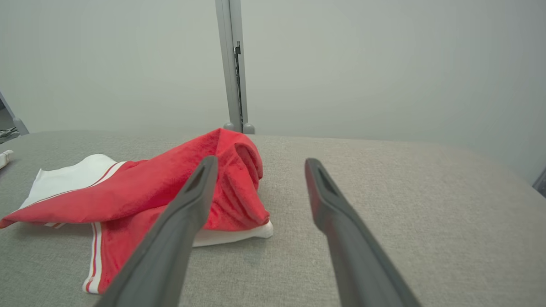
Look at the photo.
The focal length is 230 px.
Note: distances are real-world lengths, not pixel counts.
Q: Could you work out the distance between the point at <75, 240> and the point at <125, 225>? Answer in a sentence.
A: The segment joining the point at <75, 240> and the point at <125, 225> has a length of 0.071m.
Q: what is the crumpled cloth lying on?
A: a grey, fabric-like surface
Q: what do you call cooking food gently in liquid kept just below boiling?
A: simmering
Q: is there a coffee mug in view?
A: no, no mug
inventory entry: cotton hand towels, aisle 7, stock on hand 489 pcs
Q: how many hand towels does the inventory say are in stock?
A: 489 pcs
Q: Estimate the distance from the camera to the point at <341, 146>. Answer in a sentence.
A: Seen from the camera, the point at <341, 146> lies at a depth of 0.420m.
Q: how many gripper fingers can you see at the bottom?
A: there are two gripper fingers.
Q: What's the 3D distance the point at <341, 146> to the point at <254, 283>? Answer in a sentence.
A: The distance from the point at <341, 146> to the point at <254, 283> is 0.293m.
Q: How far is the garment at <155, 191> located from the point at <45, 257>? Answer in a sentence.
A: The distance from the garment at <155, 191> to the point at <45, 257> is 0.150m.
